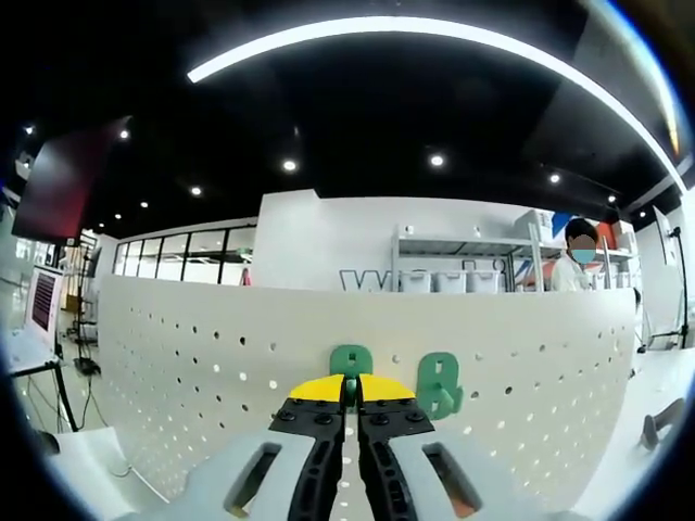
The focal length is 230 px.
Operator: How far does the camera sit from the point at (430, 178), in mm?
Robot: The point at (430, 178) sits about 2515 mm away.
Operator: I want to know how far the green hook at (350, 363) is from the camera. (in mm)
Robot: Depth: 126 mm.
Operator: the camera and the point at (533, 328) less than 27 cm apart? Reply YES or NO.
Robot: YES.
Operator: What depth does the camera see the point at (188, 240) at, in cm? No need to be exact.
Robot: Around 368 cm.
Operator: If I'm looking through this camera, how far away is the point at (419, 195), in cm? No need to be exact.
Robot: Approximately 276 cm.
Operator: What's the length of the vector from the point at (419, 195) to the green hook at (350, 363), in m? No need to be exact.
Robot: Looks like 2.95 m.
